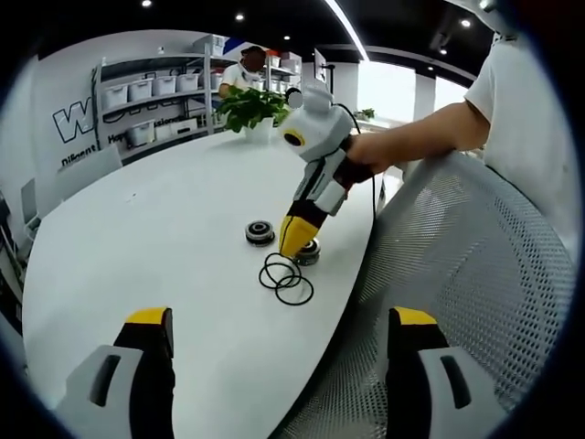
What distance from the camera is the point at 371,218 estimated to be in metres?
0.350

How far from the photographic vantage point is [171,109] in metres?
2.022

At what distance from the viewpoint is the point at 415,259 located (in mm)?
187

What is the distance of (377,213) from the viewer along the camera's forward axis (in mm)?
368

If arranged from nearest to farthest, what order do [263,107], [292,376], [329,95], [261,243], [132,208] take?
[292,376]
[329,95]
[261,243]
[132,208]
[263,107]

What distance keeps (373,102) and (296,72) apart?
2.319 meters

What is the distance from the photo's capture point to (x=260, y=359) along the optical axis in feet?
0.484

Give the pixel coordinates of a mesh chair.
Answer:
(457, 238)

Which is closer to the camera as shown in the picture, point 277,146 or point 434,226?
point 434,226

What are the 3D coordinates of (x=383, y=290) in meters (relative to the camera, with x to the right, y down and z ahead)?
(0.113, 0.079, 0.204)

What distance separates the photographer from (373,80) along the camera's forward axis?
12.767 ft

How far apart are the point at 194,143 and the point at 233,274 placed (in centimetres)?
108.7

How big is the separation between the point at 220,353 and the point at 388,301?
184 mm

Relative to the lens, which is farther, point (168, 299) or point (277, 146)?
point (277, 146)

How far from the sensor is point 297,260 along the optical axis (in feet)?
0.830

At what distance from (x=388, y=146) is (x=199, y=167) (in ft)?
1.898

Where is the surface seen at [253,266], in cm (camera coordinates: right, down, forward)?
(-4.7, 5.5, 24.6)

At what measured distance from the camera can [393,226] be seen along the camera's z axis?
281 mm

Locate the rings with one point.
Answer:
(285, 276)
